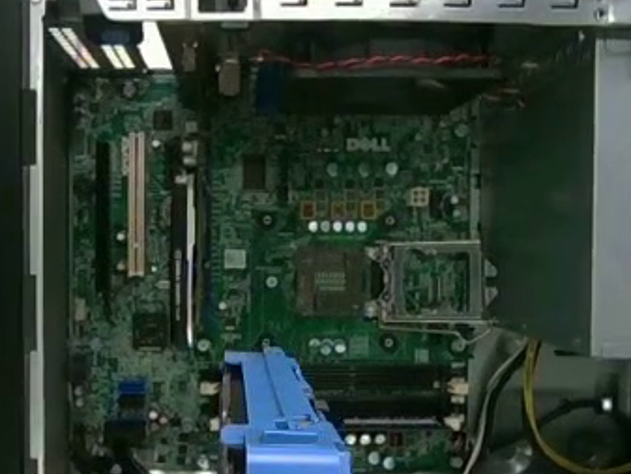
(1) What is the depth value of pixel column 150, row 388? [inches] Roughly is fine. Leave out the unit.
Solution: 18
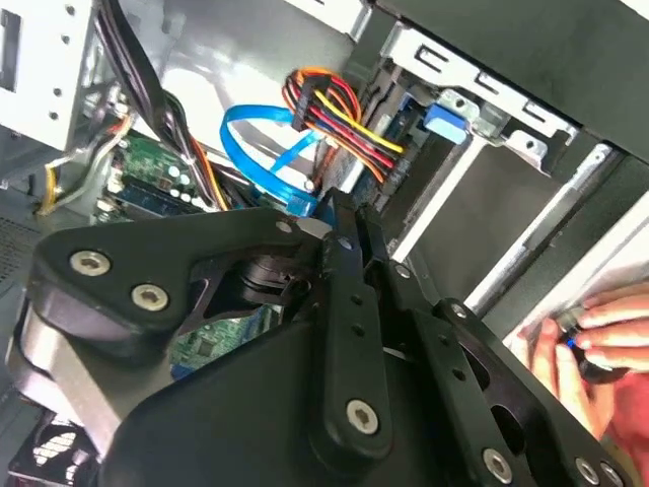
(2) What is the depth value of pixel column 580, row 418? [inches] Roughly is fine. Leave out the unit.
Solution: 16
